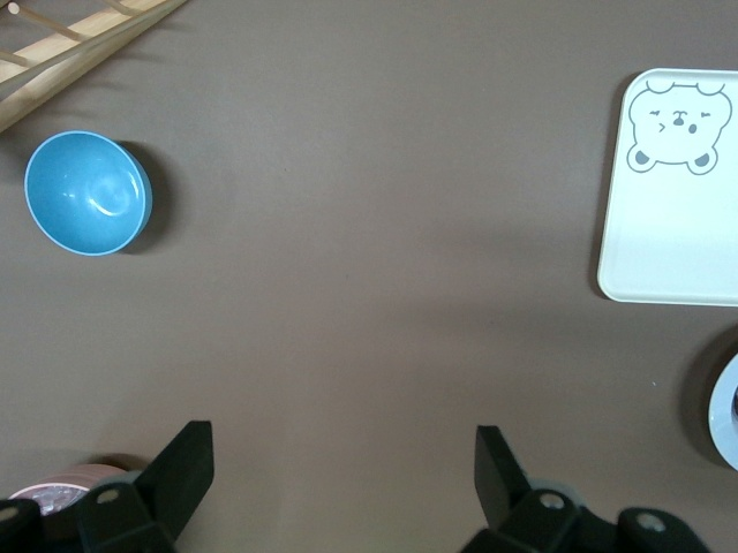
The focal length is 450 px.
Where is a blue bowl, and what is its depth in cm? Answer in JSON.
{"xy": [88, 189], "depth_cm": 52.2}
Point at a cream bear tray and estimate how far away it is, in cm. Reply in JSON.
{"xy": [670, 241], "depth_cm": 53.6}
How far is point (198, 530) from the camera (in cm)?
63.0
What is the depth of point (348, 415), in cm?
59.0
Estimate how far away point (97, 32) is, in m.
0.464
